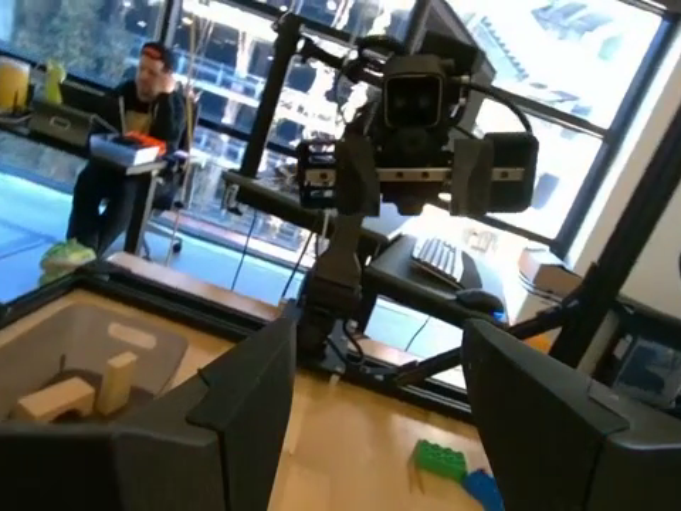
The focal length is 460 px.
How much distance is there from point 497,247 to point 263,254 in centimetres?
182.9

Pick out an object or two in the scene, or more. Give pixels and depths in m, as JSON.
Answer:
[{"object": "grey bin", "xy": [67, 366], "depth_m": 0.517}, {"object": "green block", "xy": [440, 459], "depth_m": 0.584}]

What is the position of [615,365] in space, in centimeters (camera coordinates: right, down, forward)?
(201.6, 80.8, 334.3)

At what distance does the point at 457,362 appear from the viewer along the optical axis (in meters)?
0.696

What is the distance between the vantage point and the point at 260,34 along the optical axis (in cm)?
326.3

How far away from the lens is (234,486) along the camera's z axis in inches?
2.48

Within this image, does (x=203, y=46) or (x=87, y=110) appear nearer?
(x=87, y=110)

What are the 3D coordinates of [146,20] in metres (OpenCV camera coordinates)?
(-1.348, -1.634, 3.177)

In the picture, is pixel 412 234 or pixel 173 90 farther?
pixel 173 90

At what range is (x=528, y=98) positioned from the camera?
3365 millimetres

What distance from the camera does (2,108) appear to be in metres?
1.921

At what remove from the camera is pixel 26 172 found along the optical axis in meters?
3.349

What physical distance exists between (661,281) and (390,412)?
306.6cm

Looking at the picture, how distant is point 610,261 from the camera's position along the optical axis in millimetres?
633

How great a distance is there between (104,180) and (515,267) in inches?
116.08

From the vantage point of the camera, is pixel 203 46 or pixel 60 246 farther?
pixel 203 46

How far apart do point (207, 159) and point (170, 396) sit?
11.616ft

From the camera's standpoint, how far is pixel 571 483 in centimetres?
6.4
